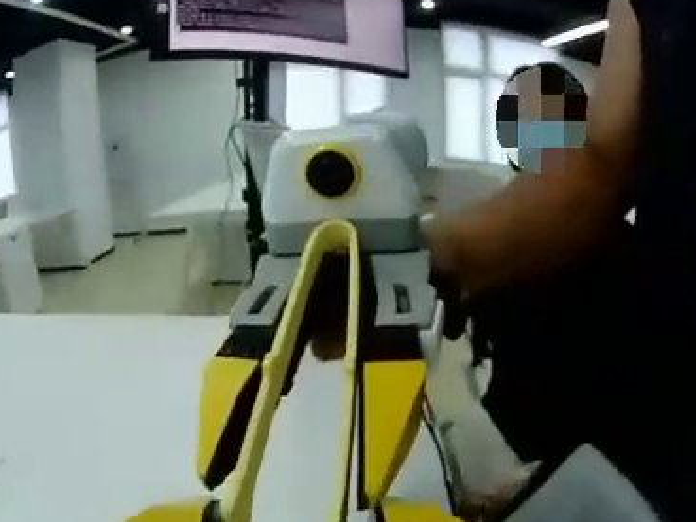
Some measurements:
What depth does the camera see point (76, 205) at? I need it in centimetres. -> 329.6
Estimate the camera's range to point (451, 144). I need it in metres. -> 4.397
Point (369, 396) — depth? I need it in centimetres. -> 11.8
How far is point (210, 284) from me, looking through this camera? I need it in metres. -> 2.865
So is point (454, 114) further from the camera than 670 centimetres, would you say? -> No
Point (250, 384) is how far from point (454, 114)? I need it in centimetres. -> 473.2
